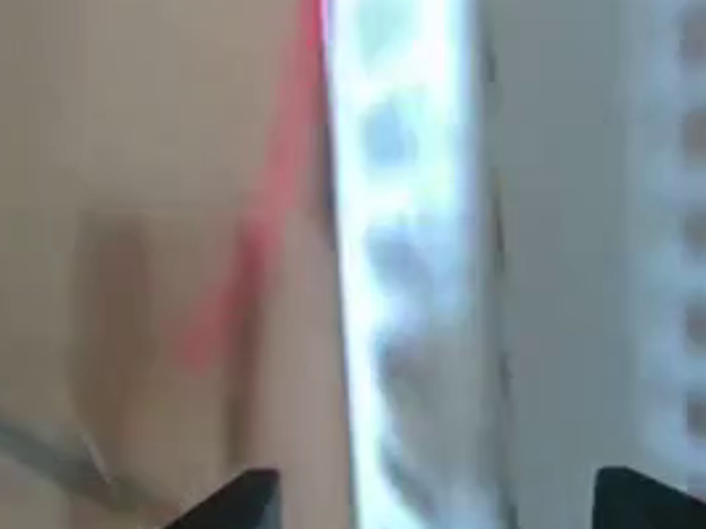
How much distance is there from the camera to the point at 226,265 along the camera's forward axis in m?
0.128

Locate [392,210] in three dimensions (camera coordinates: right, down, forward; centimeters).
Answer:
(0.6, -0.8, 13.3)

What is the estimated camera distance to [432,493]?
0.434ft

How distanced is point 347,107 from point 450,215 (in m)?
0.023

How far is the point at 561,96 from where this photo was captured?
0.141 metres

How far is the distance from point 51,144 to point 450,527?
3.24 inches

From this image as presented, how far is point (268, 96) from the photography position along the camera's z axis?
0.420 feet

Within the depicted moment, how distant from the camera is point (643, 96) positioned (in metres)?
0.143

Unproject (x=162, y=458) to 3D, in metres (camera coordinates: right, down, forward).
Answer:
(-0.029, 0.029, 0.127)

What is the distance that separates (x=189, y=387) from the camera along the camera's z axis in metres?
0.127

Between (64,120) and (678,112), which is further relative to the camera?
(678,112)

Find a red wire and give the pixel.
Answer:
(257, 242)

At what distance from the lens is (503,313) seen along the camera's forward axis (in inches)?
5.52

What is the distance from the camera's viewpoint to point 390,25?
132mm

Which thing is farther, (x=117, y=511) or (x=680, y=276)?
(x=680, y=276)

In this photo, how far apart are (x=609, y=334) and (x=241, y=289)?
0.206 feet
